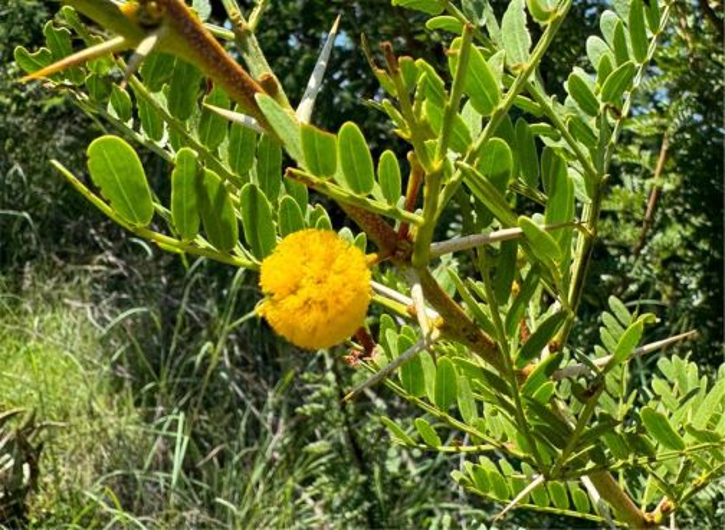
Distance between the green stem at <508, 362> and the yellow flower at <315, 288> please
[1] 3.5 centimeters
[2] 1.8 centimeters
[3] 1.0 centimeters
[1] 3.5 centimeters
So how far is the spot at pixel <485, 323> from the brown stem at <653, 196>?
[1] 10.0 centimeters
[2] 14.6 centimeters
[3] 21.2 centimeters
[4] 6.9 centimeters
[3] 21.2 centimeters
Given the yellow flower at <315, 288> and the green stem at <508, 362>, return the one closer to the camera.
[1] the yellow flower
[2] the green stem
[1] the yellow flower
How far off is the brown stem at <653, 196> from whoever took this picture?
[1] 76.6 centimeters
[2] 37.1 centimeters
[2] 37.1 centimeters
Can you tell how far the small green leaflet at <121, 179> is from the camera?
[1] 10.5 centimeters
[2] 25.2 centimeters
[3] 6.8 centimeters
[4] 16.3 centimeters
[4] 16.3 centimeters
How far away from the viewer does the spot at pixel <485, 323> sit?
[1] 6.3 centimeters
[2] 16.7 centimeters
[3] 10.2 centimeters
[2] 16.7 centimeters
